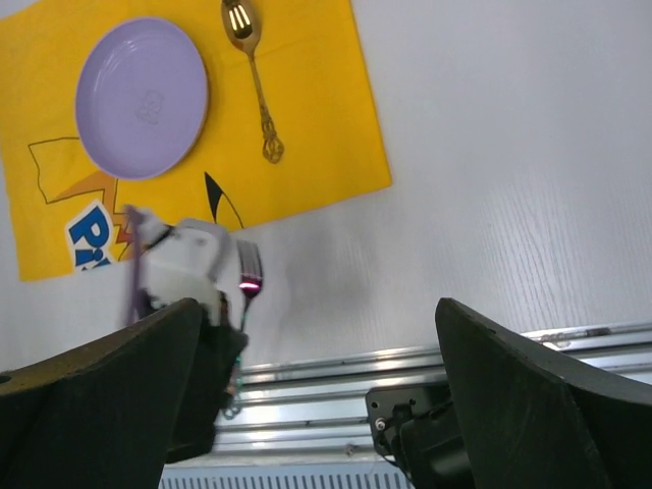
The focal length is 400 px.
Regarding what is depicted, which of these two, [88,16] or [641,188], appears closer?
[641,188]

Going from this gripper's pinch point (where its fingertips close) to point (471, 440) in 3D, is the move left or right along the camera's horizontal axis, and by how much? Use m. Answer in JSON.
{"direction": "right", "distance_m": 0.046}

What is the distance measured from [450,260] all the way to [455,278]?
0.019 meters

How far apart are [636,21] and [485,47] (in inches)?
4.99

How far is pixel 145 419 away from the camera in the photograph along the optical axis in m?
0.102

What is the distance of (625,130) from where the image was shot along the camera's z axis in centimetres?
36.2

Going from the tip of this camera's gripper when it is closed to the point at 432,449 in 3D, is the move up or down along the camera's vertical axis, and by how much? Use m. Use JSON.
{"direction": "down", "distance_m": 0.123}

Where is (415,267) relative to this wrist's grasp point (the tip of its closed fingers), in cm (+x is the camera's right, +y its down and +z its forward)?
(9.8, 0.0, 27.1)

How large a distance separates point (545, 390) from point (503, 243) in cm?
34.7

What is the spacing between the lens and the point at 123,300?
529mm

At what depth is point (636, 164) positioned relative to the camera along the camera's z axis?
1.183ft

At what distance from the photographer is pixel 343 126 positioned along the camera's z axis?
1.436 ft

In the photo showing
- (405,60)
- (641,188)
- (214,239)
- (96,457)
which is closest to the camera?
(96,457)

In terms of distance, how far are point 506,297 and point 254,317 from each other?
27.9 centimetres

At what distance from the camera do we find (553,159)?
380 mm

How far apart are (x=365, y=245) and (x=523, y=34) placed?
10.19 inches

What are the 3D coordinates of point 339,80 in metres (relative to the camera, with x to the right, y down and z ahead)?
(0.015, -0.184, 0.438)

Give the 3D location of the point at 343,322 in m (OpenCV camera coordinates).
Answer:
(0.020, 0.083, 0.445)

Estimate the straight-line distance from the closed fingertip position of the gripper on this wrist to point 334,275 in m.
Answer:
0.298

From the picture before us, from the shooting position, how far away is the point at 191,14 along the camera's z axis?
0.490m

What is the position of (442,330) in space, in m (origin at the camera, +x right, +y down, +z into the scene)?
(0.041, 0.029, 0.140)

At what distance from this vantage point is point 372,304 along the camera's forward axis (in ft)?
1.426

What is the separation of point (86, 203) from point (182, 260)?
358mm

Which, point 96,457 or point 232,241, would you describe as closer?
point 96,457

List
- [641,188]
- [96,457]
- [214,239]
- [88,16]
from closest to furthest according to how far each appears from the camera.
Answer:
[96,457], [214,239], [641,188], [88,16]

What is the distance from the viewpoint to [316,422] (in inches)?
18.11

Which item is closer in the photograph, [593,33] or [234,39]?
[593,33]
